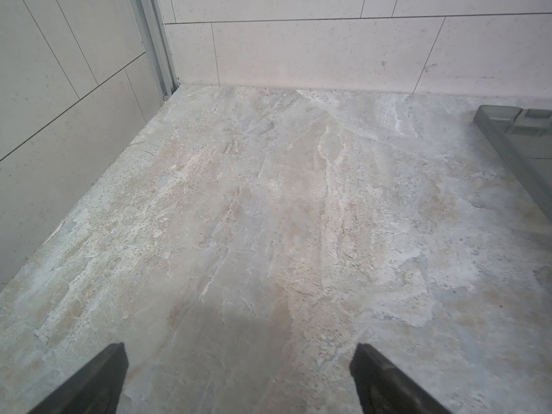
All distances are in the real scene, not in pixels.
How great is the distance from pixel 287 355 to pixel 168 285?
0.317 ft

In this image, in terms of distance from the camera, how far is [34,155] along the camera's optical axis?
212 millimetres

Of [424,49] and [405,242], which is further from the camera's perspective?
[424,49]

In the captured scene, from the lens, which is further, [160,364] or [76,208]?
[76,208]

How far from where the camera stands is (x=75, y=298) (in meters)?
0.161

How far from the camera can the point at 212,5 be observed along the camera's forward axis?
0.353 metres

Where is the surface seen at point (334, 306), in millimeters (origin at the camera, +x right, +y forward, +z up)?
(38, 170, -64)

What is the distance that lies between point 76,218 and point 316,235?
23.1cm

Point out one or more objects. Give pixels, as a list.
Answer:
- lid [539, 167]

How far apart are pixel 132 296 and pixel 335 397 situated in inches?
5.80

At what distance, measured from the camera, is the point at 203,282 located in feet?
0.576

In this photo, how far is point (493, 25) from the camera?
1.115 feet

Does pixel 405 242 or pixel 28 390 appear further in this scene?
pixel 405 242

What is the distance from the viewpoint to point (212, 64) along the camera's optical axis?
0.405 metres

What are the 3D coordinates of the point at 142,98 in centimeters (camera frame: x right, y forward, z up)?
(-21.4, 36.1, 16.3)

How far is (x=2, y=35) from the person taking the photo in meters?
0.183

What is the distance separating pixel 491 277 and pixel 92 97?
0.425 m

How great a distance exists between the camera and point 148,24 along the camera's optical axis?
0.357 m
